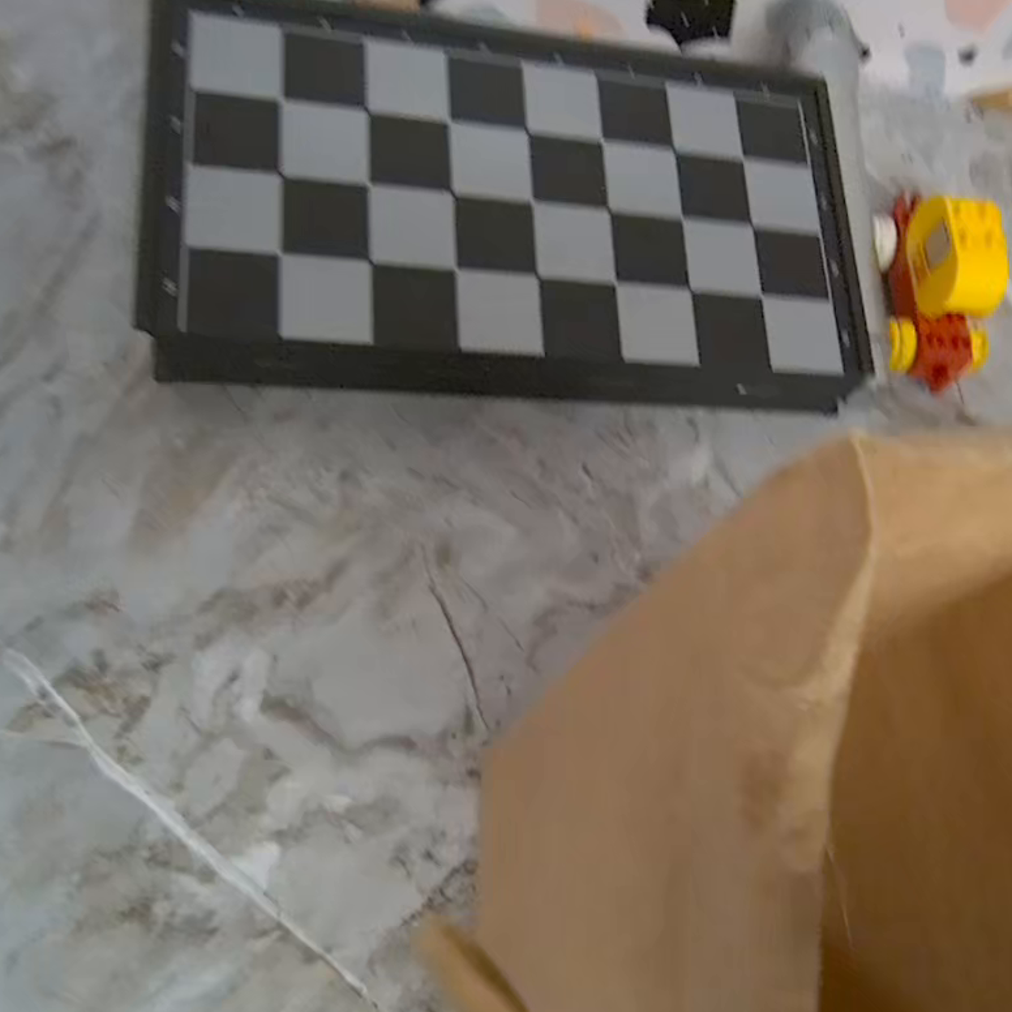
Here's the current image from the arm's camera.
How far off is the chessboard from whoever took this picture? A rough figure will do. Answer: Roughly 416 millimetres
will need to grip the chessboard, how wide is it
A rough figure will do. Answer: Roughly 183 millimetres
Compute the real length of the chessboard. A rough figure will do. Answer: Roughly 348 millimetres
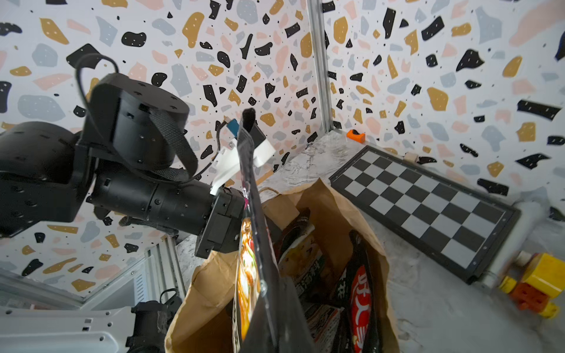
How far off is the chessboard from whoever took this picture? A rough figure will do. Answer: Roughly 412 millimetres
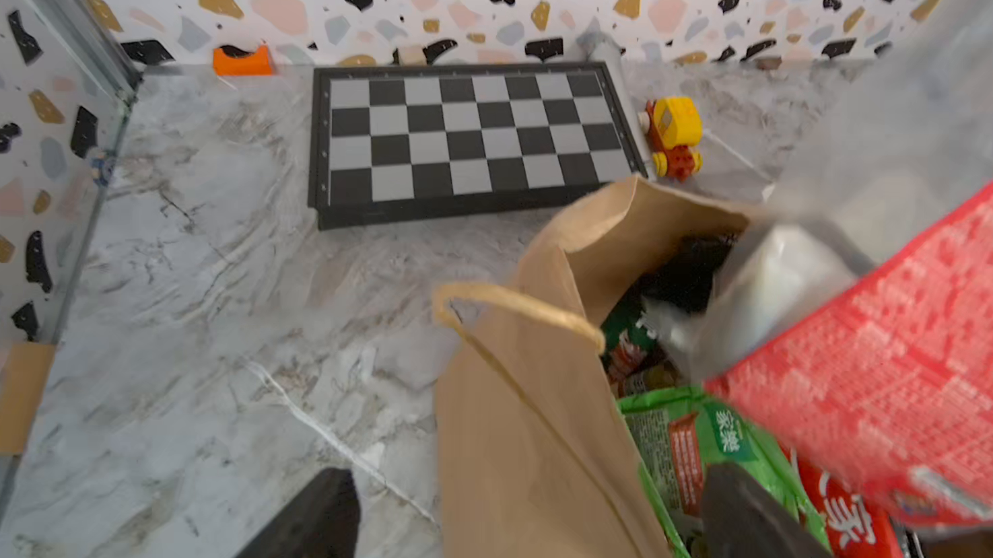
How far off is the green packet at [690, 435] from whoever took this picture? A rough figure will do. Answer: Roughly 245 millimetres
